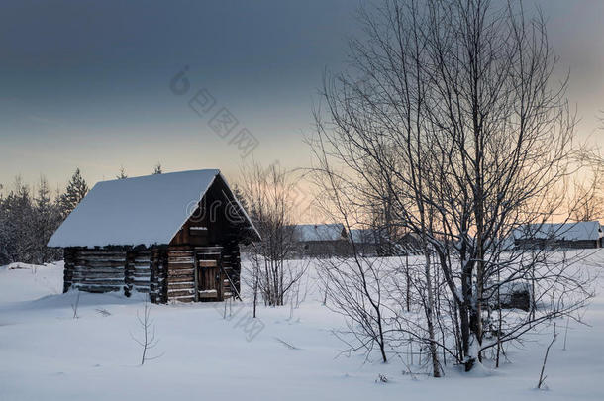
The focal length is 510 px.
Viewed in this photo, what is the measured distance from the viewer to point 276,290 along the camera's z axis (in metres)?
18.4

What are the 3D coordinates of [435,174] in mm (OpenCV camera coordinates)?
(1938, -375, 7352)

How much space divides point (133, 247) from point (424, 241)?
13.4 meters

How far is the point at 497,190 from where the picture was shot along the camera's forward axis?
7051 mm

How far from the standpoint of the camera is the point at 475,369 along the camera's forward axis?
23.7 ft

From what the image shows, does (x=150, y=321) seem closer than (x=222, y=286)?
Yes

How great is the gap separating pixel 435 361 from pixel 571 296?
1438 centimetres

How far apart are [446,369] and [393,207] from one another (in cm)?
271

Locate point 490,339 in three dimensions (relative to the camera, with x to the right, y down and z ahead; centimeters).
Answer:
(346, 254, 927)

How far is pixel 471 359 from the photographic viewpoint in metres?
7.22

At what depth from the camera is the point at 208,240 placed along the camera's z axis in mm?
19531

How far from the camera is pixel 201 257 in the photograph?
19578mm

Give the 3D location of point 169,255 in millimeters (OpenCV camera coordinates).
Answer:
(-4819, 2022, 18422)

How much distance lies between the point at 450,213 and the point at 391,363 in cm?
302

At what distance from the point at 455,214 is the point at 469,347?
6.25 feet

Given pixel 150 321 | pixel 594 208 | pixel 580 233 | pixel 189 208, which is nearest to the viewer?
pixel 594 208

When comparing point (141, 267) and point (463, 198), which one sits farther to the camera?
point (141, 267)

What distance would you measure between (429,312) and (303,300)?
13094 mm

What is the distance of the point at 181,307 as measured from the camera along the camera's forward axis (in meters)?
17.4

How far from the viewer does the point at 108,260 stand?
760 inches

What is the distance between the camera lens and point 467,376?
7191 millimetres

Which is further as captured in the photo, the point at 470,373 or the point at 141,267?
the point at 141,267

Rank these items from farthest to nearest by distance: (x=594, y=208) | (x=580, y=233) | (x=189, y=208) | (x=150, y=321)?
(x=580, y=233), (x=189, y=208), (x=150, y=321), (x=594, y=208)
